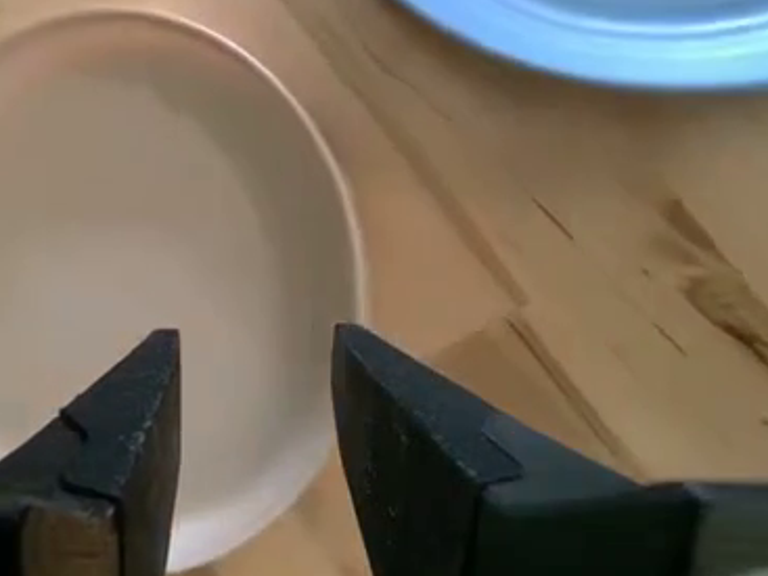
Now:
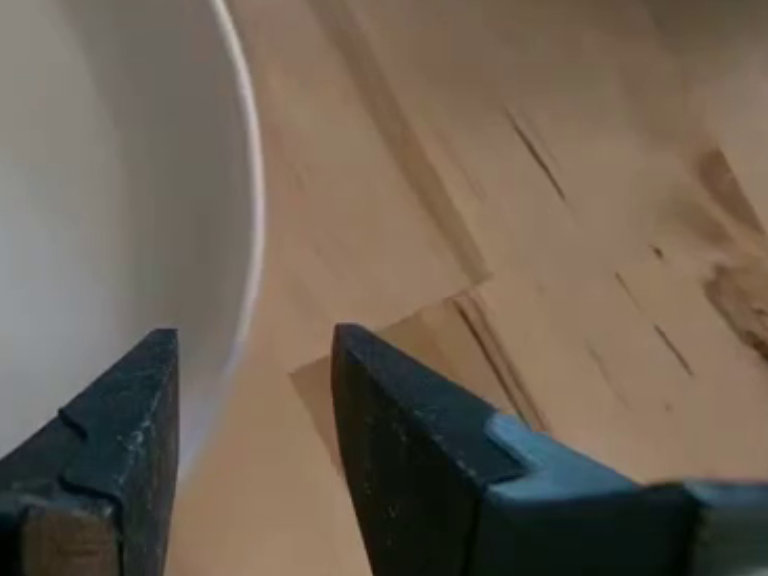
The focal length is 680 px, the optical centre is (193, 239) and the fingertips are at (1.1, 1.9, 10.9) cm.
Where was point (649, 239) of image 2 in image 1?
[638, 264]
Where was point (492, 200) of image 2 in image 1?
[523, 248]
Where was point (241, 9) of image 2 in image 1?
[337, 142]
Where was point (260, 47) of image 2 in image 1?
[352, 163]
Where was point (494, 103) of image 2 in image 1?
[518, 185]
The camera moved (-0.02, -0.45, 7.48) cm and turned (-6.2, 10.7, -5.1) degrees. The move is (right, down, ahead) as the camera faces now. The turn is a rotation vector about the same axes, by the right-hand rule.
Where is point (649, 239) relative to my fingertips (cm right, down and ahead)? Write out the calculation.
Match in image 1: (638, 264)
Lens distortion: small
With the camera's turn undone = (638, 264) rotated by (6.2, -10.7, 5.1) degrees = (474, 222)
Parallax in x = 474 - 649 = -175 px
Pixels from centre = 474 - 193 = 281 px
Depth = (focal length * move right - pixels from centre * move ahead) / parallax = (680 * (-0.02) - 281 * 7.48) / (-175) = (-13.6 - 2101.88) / (-175) = -2115.48 / (-175) = 12.1 cm
Right of the camera = (x - centre x) * depth / focal length = (649 - 193) * 12.1 / 680 = 8.1 cm
Down from the camera = (y - centre y) * depth / focal length = (239 - 239) * 12.1 / 680 = 0.0 cm
From the fingertips = (right, down, depth) - fingertips = (8.1, 0.0, 12.1) - (1.1, 1.9, 10.9) = (7.0, -1.9, 1.2) cm
If I closed now, would that point be between the fingertips? no
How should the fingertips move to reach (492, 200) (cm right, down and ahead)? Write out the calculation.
Match in image 1: (523, 248)
Lens distortion: small
With the camera's turn undone = (523, 248) rotated by (6.2, -10.7, 5.1) degrees = (379, 198)
Parallax in x = 379 - 492 = -113 px
Pixels from centre = 379 - 193 = 186 px
Depth = (focal length * move right - pixels from centre * move ahead) / parallax = (680 * (-0.02) - 186 * 7.48) / (-113) = (-13.6 - 1391.28) / (-113) = -1404.88 / (-113) = 12.4 cm
Right of the camera = (x - centre x) * depth / focal length = (492 - 193) * 12.4 / 680 = 5.5 cm
Down from the camera = (y - centre y) * depth / focal length = (200 - 239) * 12.4 / 680 = -0.7 cm
From the fingertips = (right, down, depth) - fingertips = (5.5, -0.7, 12.4) - (1.1, 1.9, 10.9) = (4.4, -2.6, 1.5) cm
If I closed now, would that point be between the fingertips? no
